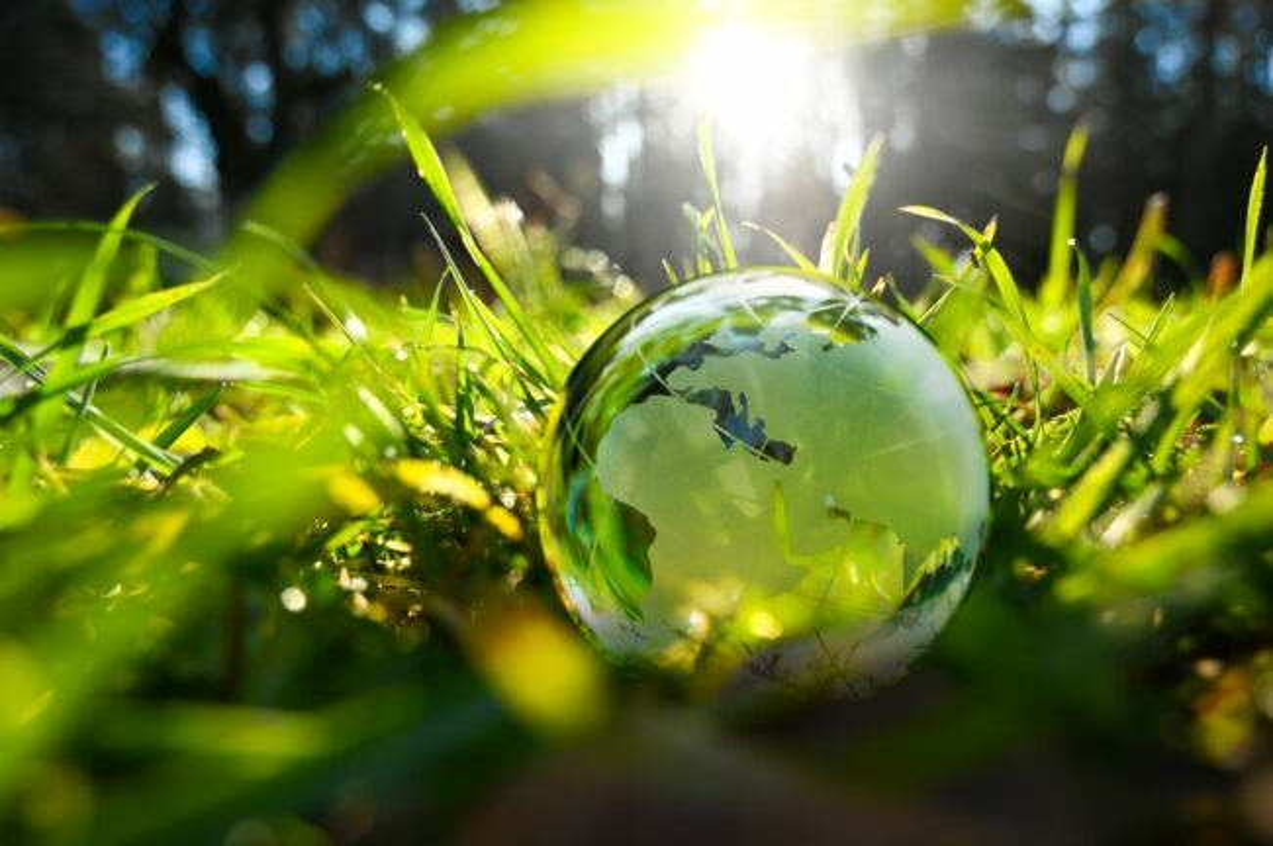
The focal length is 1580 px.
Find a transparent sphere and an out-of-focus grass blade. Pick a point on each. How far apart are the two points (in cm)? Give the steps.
Transparent sphere: pixel (762, 486), depth ≈ 19.5 cm
Out-of-focus grass blade: pixel (457, 218), depth ≈ 24.1 cm
Difference in the image plane ≈ 5.8 cm
Depth difference = 24.1 - 19.5 = 4.6 cm
Distance = sqrt(difference in the image plane^2 + depth difference^2) = sqrt(5.8^2 + 4.6^2) = 7.4 cm
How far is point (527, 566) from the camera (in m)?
0.219
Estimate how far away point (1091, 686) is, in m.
0.154
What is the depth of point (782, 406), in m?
0.201
